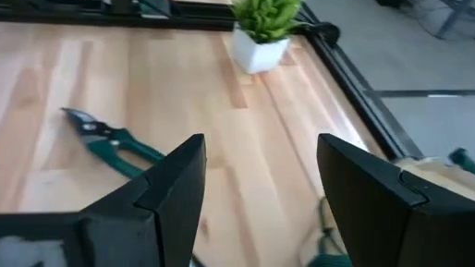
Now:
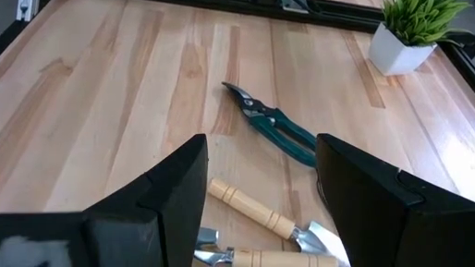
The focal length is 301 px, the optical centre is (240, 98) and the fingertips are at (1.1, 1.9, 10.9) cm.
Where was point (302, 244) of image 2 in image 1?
out of view
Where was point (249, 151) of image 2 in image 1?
[87, 185]
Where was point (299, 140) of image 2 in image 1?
[148, 160]
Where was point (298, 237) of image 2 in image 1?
out of view
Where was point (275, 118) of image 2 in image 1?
[120, 140]
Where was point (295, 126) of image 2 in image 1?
[141, 145]
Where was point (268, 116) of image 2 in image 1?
[111, 139]
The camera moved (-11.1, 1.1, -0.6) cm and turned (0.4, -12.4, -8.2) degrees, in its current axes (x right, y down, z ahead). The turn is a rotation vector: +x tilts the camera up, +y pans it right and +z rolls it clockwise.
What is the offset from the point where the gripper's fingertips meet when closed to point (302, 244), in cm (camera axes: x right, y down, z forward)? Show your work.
Same point in image 1: out of view, so can't triangulate
Depth by eye ≈ 27.4 cm
Right of the camera = (x - centre x) * depth / focal length = (302 - 240) * 27.4 / 301 = 5.6 cm
Down from the camera = (y - centre y) * depth / focal length = (244 - 98) * 27.4 / 301 = 13.3 cm
From the fingertips = (right, down, depth) - fingertips = (5.6, 13.3, 27.4) - (1.1, 1.9, 10.9) = (4.5, 11.4, 16.5) cm
Between the fingers? no
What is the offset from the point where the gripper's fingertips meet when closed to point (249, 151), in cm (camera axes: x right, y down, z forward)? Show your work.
Same point in image 1: (87, 185)
Lens distortion: small
Without the rotation = (87, 185) rotated by (-0.4, 12.4, 8.2) degrees = (152, 164)
Shift in x = 152 - 249 = -97 px
Pixels from centre = 152 - 240 = -88 px
Depth = (focal length * move right - pixels from centre * move ahead) / shift = (301 * (-11.1) - (-88) * (-0.6)) / (-97) = (-3341.1 - 52.8) / (-97) = -3393.9 / (-97) = 35.0 cm
Right of the camera = (x - centre x) * depth / focal length = (249 - 240) * 35.0 / 301 = 1.0 cm
Down from the camera = (y - centre y) * depth / focal length = (151 - 98) * 35.0 / 301 = 6.2 cm
From the fingertips = (right, down, depth) - fingertips = (1.0, 6.2, 35.0) - (1.1, 1.9, 10.9) = (-0.1, 4.3, 24.1) cm
Between the fingers? no
